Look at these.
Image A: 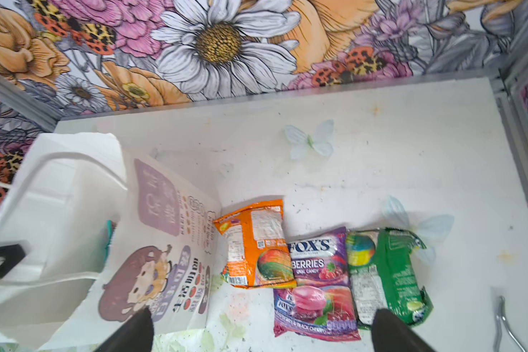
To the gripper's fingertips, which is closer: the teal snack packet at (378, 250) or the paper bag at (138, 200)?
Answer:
The paper bag
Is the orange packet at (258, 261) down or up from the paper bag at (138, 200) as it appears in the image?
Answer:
Down
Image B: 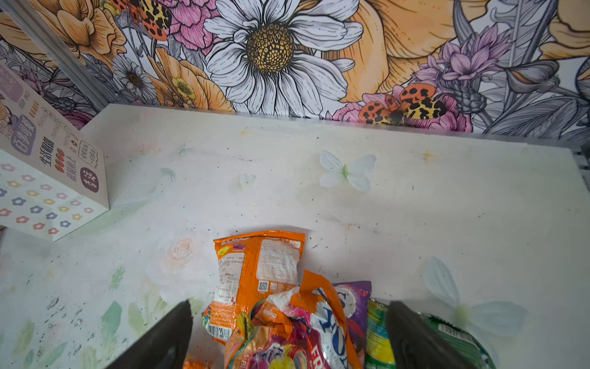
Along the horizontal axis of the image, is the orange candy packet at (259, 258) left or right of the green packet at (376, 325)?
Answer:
Left
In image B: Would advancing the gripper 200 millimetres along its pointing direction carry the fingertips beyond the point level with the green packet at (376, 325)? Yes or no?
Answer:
Yes
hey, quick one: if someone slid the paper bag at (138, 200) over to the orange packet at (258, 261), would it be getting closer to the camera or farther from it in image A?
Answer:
Farther
